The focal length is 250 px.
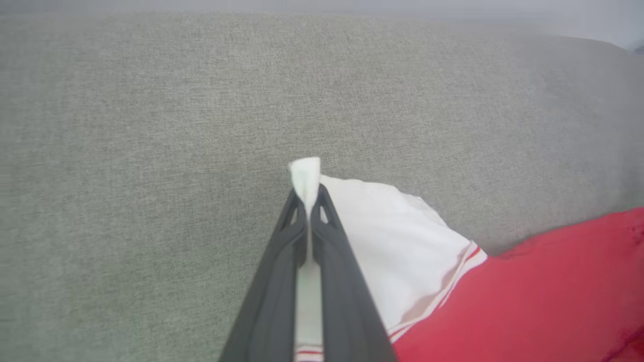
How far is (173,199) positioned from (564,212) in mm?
362

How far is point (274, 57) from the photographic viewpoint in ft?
0.688

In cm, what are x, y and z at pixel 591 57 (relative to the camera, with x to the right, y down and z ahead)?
(41.4, -17.3, 35.3)

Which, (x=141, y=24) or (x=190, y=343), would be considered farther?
(x=141, y=24)

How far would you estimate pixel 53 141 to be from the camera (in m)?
0.153

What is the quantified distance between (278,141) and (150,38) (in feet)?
0.426

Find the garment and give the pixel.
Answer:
(402,251)

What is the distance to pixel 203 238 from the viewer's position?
6.27 inches

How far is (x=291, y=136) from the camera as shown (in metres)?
0.192

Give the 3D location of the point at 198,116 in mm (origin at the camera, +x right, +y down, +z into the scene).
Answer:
(-89, -40, 180)

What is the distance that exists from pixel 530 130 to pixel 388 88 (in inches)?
6.74

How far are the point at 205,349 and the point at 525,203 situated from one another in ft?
0.963

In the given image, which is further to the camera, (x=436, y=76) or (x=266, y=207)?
(x=436, y=76)

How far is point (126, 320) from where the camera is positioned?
0.456 feet

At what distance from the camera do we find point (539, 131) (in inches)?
10.43

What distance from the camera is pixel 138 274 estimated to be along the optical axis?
0.479ft

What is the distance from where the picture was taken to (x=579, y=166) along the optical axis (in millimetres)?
270

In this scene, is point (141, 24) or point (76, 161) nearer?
point (76, 161)
